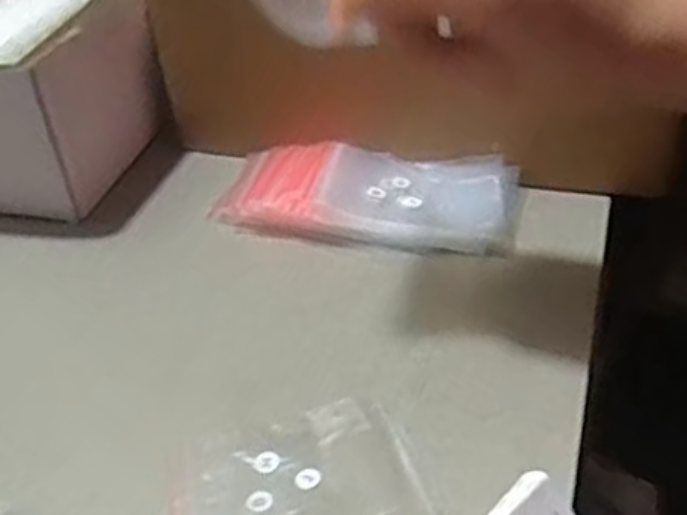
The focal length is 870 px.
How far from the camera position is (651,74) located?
345 mm

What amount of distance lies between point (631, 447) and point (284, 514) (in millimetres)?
924

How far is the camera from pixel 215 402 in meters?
0.388

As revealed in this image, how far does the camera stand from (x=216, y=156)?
0.564m

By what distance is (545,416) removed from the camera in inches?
14.55

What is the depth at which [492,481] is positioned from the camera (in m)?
0.343

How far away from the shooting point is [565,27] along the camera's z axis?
1.074ft

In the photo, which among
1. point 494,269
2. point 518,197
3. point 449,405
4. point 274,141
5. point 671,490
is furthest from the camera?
point 671,490

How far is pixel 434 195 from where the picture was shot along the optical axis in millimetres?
494

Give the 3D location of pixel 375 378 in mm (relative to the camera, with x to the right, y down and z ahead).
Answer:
(14, 55, 393)

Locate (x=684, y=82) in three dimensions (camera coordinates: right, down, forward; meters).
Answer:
(0.137, -0.071, 0.345)

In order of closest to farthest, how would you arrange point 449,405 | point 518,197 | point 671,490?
1. point 449,405
2. point 518,197
3. point 671,490

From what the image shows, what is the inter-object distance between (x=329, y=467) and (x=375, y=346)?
0.243 feet

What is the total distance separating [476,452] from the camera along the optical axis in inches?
14.00

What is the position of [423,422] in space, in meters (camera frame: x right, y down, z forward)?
(0.034, 0.070, 0.371)

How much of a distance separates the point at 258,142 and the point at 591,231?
0.700 feet

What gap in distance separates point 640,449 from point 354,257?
0.826 metres

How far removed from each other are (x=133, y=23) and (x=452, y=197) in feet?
0.724

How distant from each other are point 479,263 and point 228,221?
14.6cm

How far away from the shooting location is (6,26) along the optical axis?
52.5cm

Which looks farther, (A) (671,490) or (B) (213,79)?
(A) (671,490)

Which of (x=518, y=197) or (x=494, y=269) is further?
(x=518, y=197)

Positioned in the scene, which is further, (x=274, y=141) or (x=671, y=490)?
(x=671, y=490)
